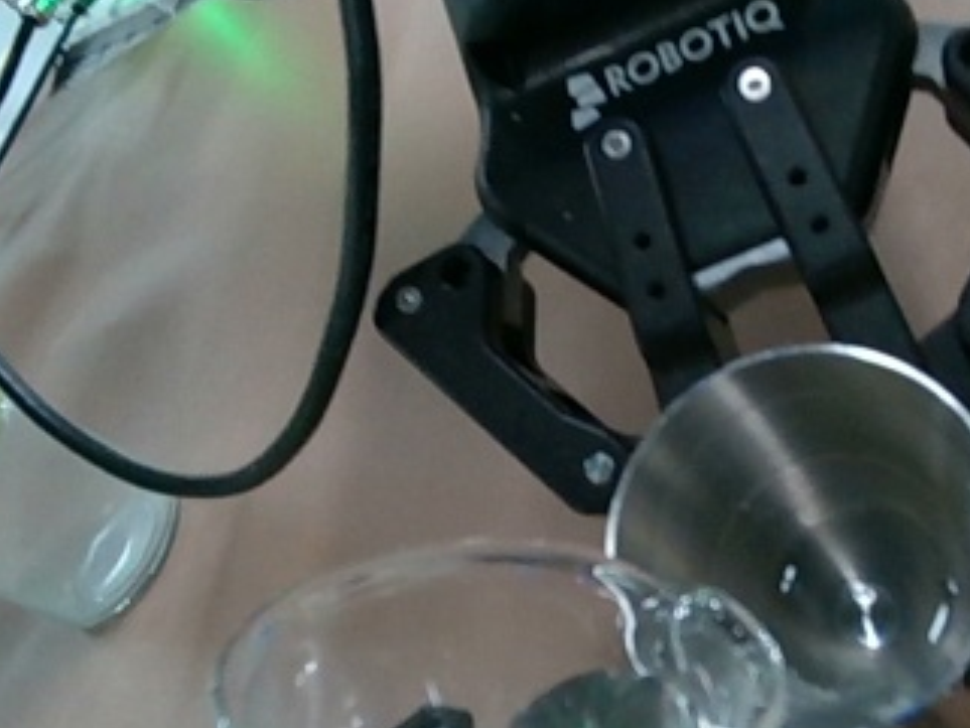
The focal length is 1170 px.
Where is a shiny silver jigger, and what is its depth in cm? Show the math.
Position in the image: (820, 484)
Opposite edges: (701, 382), (965, 669)
Span in the image = sqrt((965 - 701)**2 + (669 - 382)**2) = 390 px
Actual span ~ 5.2 cm
Distance = focal length * actual span / span in the image = 1170 * 5.2 / 390 = 15.6 cm
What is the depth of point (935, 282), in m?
0.33
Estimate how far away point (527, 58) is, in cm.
21.1
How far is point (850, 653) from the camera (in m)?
0.17
